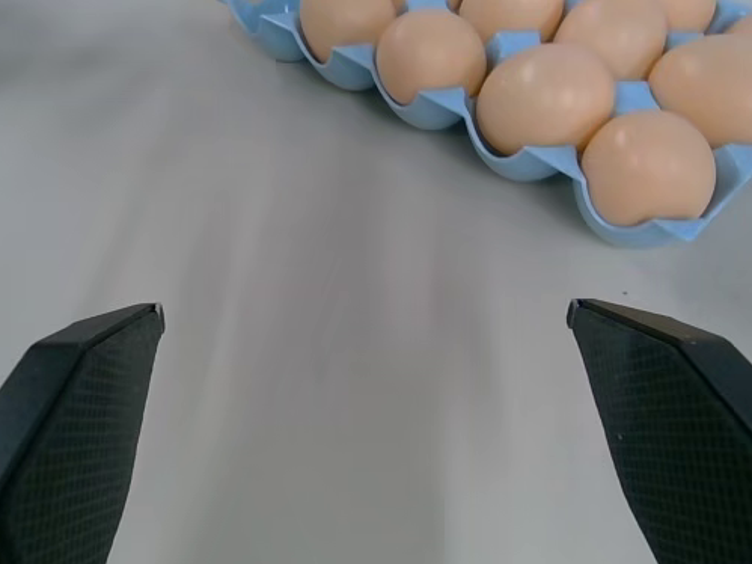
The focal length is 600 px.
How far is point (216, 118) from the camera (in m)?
0.274
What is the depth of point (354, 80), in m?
0.257
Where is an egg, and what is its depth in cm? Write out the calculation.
Pixel: (430, 49)
Edges: (375, 60), (482, 48)
Size in the image = sqrt((482 - 375)^2 + (60 - 48)^2) = 108 px
Physical size ≈ 4.1 cm
Depth = focal length * physical size / size in the image = 600 * 4.1 / 108 = 22.8 cm
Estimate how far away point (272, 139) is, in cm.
26.1
